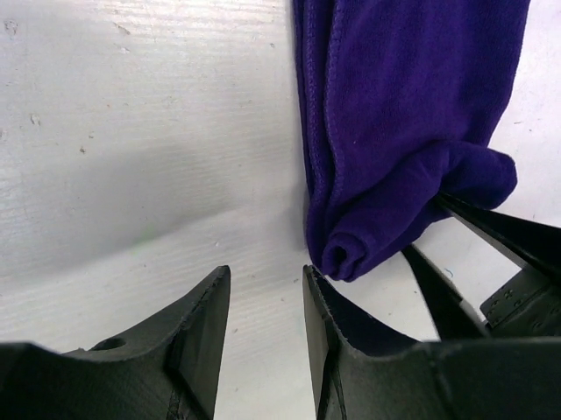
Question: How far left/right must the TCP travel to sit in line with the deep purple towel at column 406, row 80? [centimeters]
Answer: Roughly 7.6 cm to the right.

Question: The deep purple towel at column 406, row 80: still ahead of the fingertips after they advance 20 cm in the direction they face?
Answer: no

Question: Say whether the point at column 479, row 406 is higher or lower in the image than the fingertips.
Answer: The point at column 479, row 406 is lower in the image.

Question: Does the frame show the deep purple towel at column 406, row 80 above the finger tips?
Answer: Yes.

